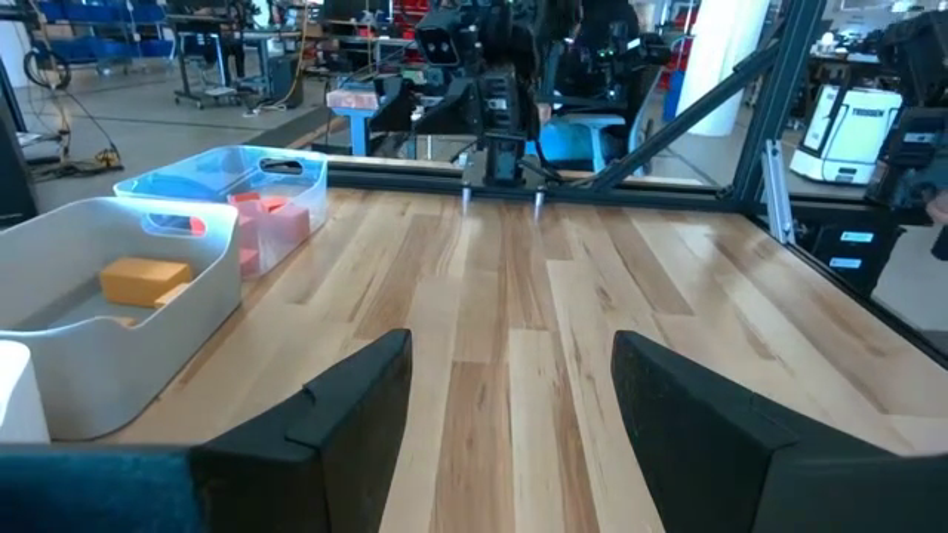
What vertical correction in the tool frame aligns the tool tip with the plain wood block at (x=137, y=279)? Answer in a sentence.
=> The up/down move of the end effector in its own frame that lines it up with the plain wood block at (x=137, y=279) is 8.5 cm down.
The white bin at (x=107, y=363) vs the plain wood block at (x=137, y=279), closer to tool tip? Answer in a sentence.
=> The hand is nearer to either the white bin at (x=107, y=363) or the plain wood block at (x=137, y=279), and that one is the white bin.
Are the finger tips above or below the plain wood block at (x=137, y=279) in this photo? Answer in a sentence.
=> The finger tips appear below the plain wood block at (x=137, y=279) in the photo.
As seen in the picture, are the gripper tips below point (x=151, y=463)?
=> No.
